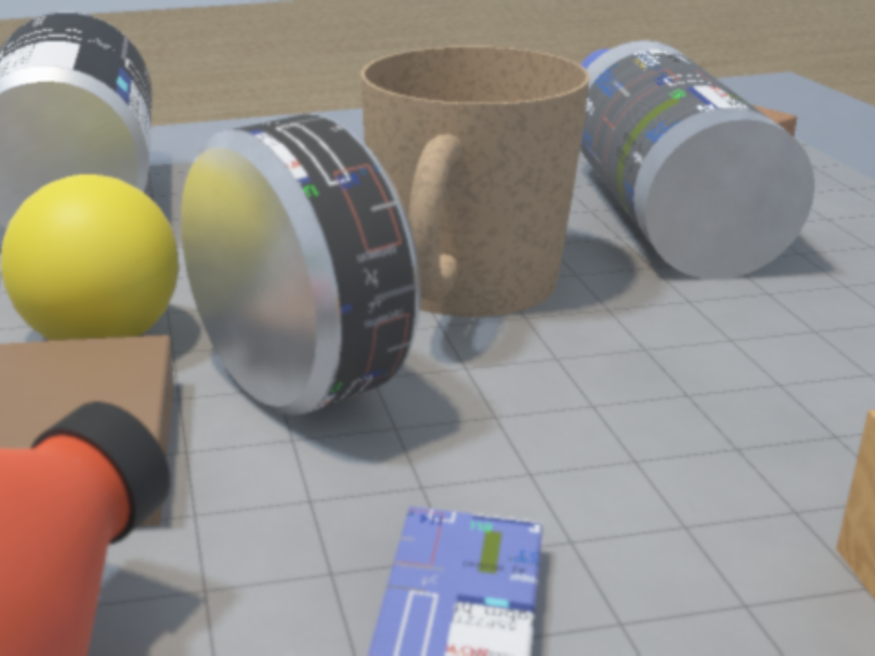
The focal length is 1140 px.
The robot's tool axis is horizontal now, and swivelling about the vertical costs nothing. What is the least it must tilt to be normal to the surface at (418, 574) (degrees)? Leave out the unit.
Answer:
90
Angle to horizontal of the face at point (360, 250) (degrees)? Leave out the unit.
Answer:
64
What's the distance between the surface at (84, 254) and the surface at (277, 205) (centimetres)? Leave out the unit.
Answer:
8
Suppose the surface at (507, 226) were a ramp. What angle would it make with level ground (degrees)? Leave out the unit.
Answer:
86
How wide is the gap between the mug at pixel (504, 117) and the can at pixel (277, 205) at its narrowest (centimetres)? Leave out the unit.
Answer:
2
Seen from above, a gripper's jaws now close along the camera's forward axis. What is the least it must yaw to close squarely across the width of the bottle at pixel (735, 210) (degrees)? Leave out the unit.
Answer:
83
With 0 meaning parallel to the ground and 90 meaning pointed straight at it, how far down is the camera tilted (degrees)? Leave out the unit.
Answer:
27
